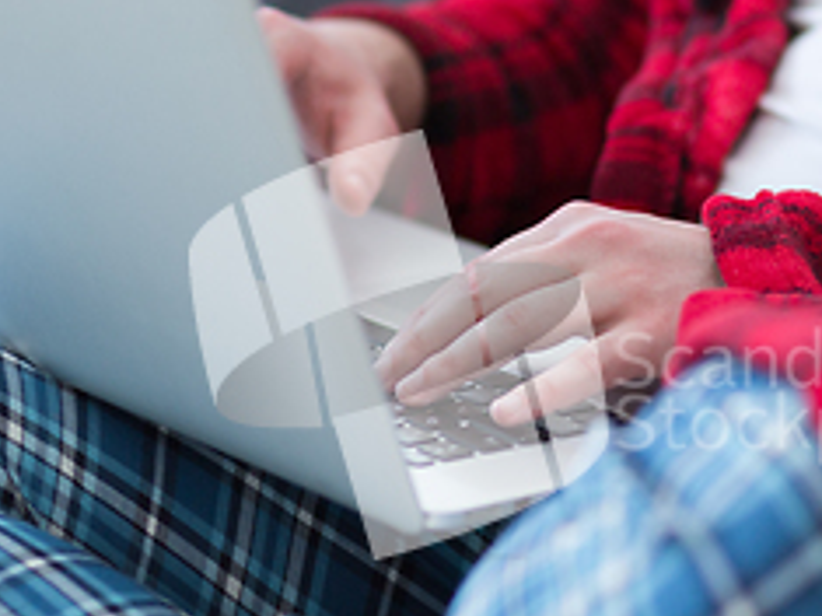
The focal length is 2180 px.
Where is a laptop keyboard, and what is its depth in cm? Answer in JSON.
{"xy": [473, 418], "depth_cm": 97.0}
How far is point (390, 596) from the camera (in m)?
1.00
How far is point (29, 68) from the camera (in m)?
0.86
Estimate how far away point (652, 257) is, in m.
1.01
